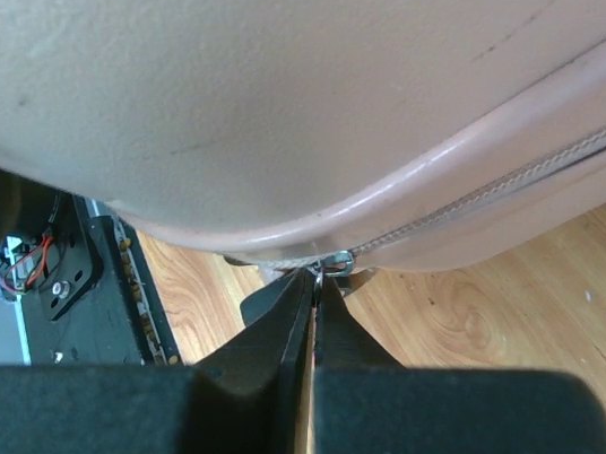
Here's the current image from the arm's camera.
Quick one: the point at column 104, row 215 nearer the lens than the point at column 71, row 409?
no
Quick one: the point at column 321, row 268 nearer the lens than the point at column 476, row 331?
yes
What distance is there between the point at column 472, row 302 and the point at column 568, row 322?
1.6 in
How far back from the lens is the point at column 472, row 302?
8.4 in
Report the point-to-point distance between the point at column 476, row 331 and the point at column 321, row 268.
4.3 in
